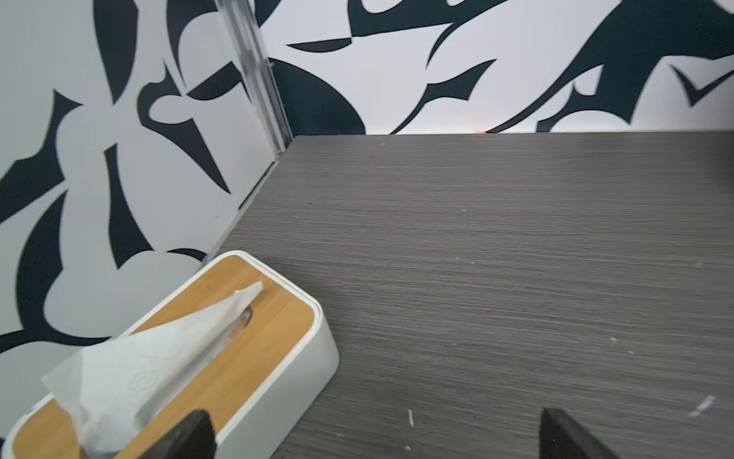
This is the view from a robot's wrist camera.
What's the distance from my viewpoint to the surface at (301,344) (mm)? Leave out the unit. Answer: 217
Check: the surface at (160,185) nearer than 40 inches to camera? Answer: Yes
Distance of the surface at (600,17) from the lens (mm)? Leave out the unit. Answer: 405
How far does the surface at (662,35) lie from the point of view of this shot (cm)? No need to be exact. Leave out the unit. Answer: 40
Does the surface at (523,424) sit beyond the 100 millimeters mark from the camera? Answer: Yes
